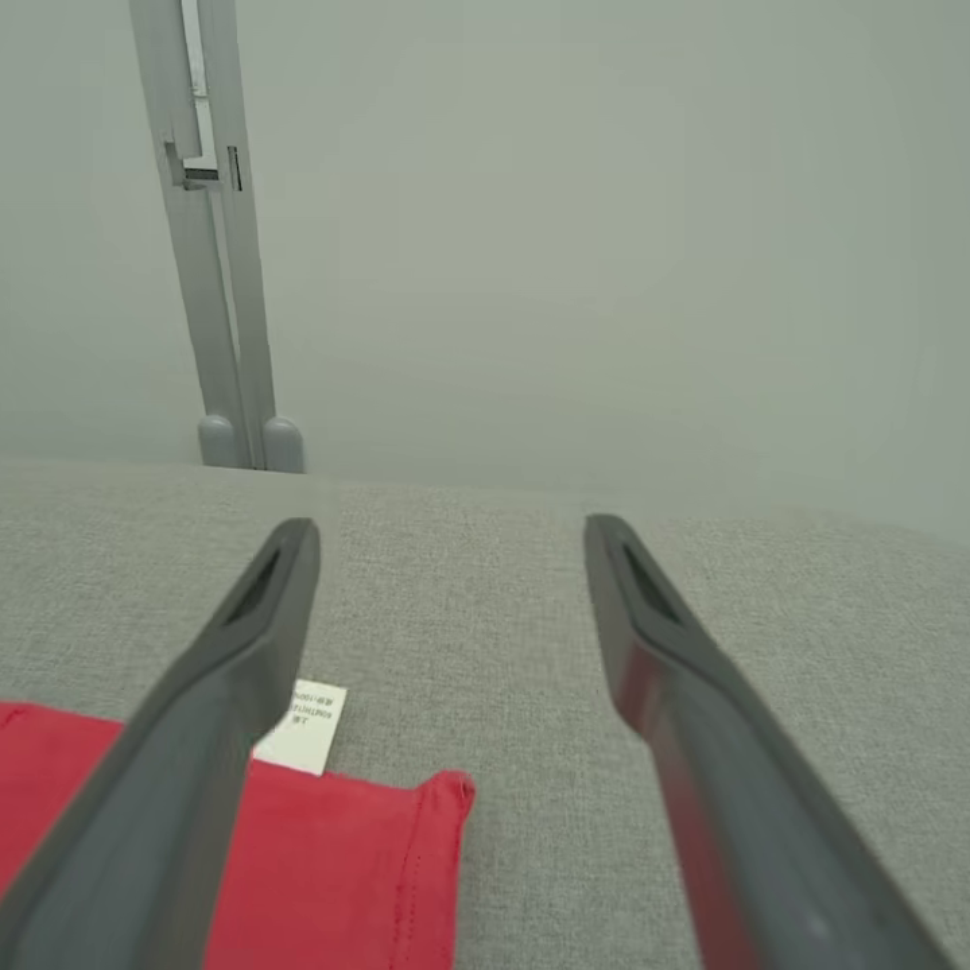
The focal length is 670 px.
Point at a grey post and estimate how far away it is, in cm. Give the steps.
Pixel: (201, 231)
Opposite edges: (171, 243), (257, 230)
Span in pixels = √((257 − 171)² + (243 − 230)²) = 87 px
True span ≈ 8.3 cm
Distance from the camera = focal length × true span ÷ span in pixels = 670 × 8.3 ÷ 87 = 63.9 cm
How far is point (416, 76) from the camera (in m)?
0.517
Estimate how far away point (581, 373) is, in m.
0.647
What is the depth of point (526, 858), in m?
0.220
